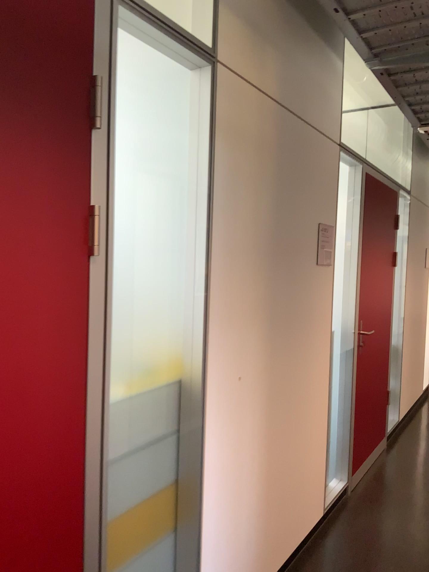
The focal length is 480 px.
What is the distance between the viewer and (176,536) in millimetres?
1655

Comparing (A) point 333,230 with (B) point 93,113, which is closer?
(B) point 93,113

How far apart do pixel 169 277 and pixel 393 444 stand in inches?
123

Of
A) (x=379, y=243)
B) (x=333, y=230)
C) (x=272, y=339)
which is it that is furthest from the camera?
(x=379, y=243)

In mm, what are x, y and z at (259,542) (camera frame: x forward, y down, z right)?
(2047, 1111, 188)

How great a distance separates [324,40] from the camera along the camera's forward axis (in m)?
2.39

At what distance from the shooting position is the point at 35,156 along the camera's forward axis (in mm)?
1009

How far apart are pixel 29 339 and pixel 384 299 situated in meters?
3.16

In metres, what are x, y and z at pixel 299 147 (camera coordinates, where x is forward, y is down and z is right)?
(2.20, -0.63, 0.39)

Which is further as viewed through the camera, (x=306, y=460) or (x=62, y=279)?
(x=306, y=460)

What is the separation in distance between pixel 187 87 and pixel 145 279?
683 millimetres

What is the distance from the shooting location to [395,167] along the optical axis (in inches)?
171

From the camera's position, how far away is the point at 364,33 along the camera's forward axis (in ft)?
5.60

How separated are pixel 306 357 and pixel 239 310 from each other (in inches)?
30.3

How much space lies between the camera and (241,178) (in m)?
1.75

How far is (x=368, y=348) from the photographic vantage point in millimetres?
3393

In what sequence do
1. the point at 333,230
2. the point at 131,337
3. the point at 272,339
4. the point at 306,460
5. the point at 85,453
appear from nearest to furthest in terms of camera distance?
the point at 85,453 < the point at 131,337 < the point at 272,339 < the point at 306,460 < the point at 333,230

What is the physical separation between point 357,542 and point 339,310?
1.27 metres

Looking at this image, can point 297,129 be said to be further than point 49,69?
Yes

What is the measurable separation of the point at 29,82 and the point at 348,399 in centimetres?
278

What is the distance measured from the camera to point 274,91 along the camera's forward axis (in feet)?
6.40

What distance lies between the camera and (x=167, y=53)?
4.74 feet

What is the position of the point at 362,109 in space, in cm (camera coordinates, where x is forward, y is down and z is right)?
(452, -166, 139)
